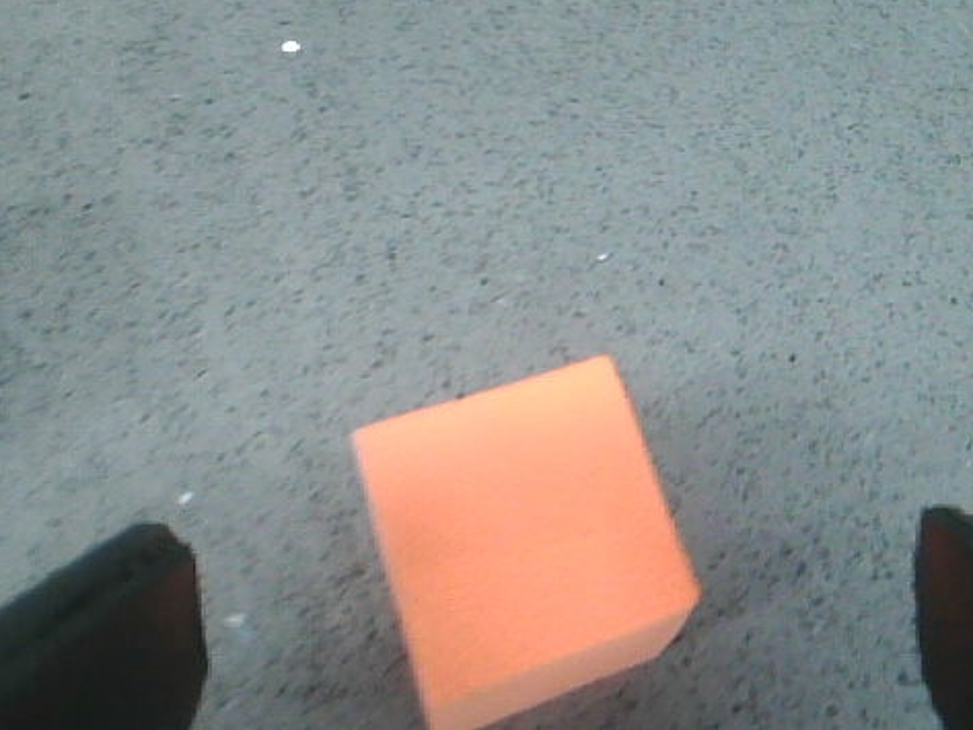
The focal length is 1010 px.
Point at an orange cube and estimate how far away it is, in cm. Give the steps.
Pixel: (537, 564)
Edge pixels: (390, 587), (665, 507)
Span in pixels = √((665 − 390)² + (587 − 507)²) = 286 px
Actual span ≈ 5.9 cm
Depth = focal length × actual span / span in pixels = 1010 × 5.9 / 286 = 20.8 cm
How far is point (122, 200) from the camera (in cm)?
30.5
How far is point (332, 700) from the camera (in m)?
0.25
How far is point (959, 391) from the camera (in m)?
0.30
